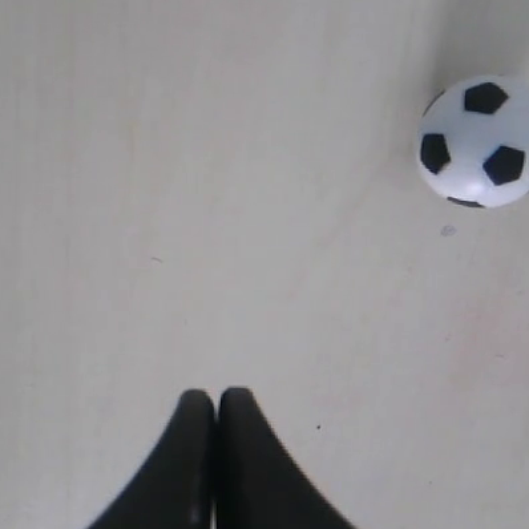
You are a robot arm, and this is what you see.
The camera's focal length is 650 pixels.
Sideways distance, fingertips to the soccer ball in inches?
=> 2.6 right
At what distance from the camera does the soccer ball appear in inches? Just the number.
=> 6.4
